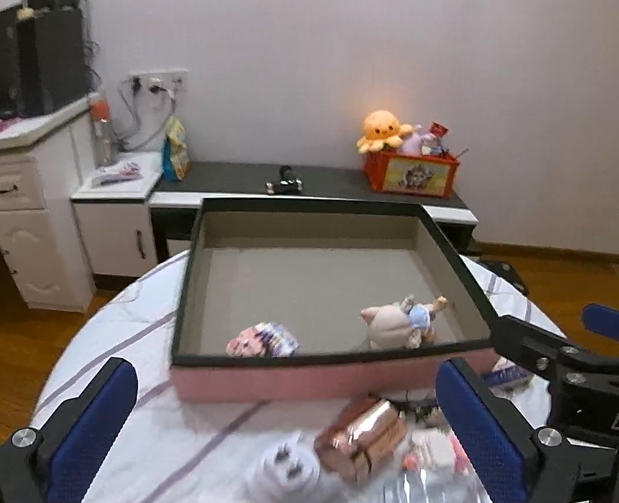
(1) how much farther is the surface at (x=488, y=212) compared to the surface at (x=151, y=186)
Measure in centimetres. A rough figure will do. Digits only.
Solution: 52
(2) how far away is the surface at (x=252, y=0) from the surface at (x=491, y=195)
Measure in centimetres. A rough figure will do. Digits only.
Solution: 139
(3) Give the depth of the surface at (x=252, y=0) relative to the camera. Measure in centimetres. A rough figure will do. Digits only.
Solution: 109
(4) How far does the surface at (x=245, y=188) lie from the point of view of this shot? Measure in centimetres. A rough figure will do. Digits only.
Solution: 126
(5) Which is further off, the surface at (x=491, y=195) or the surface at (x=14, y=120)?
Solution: surface at (x=491, y=195)
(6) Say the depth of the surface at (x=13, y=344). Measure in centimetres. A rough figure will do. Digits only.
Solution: 100
